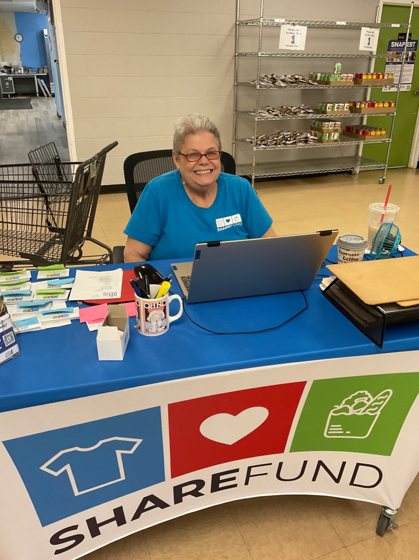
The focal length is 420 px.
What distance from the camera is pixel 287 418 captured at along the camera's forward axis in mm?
1261

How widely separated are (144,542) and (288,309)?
945mm

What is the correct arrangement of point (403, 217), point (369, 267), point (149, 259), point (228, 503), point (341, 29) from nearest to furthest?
point (369, 267)
point (228, 503)
point (149, 259)
point (403, 217)
point (341, 29)

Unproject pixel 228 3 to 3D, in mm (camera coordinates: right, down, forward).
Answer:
(215, -3099, 4688)

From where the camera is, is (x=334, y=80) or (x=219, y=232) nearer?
(x=219, y=232)

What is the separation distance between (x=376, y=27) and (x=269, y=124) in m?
1.77

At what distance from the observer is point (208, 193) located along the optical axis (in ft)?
5.98

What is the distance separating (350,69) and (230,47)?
1.77 metres

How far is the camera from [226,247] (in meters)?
1.14

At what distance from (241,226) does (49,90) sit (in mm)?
16750

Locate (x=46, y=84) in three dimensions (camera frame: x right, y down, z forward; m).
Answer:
(-6.28, -7.51, 16.06)

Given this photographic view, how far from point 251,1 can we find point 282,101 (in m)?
1.17

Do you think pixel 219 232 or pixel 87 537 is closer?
pixel 87 537

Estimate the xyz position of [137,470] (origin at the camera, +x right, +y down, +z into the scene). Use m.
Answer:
(-0.21, 0.55, 1.21)

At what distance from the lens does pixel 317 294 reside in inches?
56.2

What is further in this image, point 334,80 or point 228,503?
point 334,80

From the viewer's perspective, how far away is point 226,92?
201 inches

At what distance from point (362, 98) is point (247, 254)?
219 inches

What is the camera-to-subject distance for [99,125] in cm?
471

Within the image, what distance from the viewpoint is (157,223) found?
1798 mm

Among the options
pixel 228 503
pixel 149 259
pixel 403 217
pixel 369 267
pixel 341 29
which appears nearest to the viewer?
pixel 369 267

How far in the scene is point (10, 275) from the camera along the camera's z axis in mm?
1466

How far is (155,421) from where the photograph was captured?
1141mm
